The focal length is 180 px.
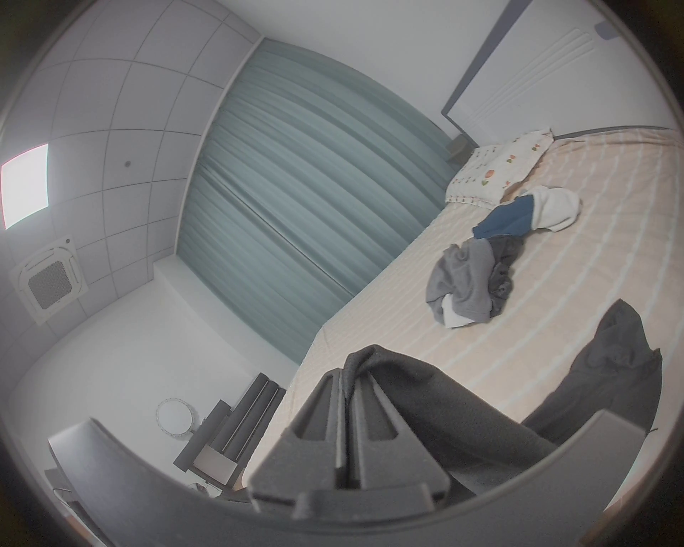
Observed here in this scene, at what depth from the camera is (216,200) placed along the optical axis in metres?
1.903

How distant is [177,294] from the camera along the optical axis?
216.9 centimetres

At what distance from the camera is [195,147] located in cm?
157.1

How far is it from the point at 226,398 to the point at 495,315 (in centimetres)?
303.0

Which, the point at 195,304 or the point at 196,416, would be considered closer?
the point at 196,416

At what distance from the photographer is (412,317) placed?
0.632 metres

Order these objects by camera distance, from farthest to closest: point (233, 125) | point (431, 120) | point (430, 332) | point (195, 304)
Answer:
point (195, 304) → point (233, 125) → point (431, 120) → point (430, 332)

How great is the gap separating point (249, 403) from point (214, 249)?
2097mm

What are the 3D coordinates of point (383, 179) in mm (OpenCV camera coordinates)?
(363, -800, 1442)

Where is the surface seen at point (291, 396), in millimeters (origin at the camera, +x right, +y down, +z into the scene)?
(-313, 765, 1005)

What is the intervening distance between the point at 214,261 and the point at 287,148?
1.828 meters

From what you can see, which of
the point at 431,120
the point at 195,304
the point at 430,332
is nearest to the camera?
the point at 430,332

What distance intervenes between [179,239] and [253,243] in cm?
164.4

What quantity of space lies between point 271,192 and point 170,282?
2.171 m

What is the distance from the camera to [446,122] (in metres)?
0.982

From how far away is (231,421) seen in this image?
1.608m

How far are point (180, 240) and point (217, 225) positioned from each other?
106.2cm

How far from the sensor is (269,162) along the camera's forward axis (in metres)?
1.588

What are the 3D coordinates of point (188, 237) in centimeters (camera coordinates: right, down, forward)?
(-232.0, -55.4, 227.2)

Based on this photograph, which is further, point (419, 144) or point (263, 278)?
point (263, 278)

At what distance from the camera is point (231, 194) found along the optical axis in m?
1.824

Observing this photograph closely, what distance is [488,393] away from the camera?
0.234 metres
